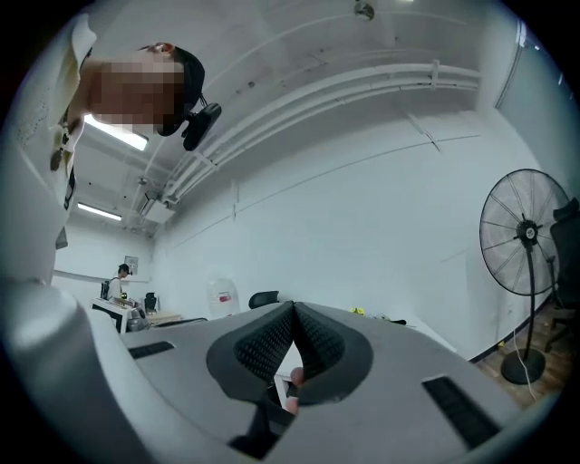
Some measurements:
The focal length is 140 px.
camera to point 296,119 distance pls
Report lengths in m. 1.380 m
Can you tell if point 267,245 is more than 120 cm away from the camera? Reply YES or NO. YES
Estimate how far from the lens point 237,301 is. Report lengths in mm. 1597 mm
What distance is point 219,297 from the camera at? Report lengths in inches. 57.0 in
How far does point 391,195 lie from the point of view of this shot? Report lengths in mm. 1081 mm
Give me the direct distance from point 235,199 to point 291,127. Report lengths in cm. 153.4 cm
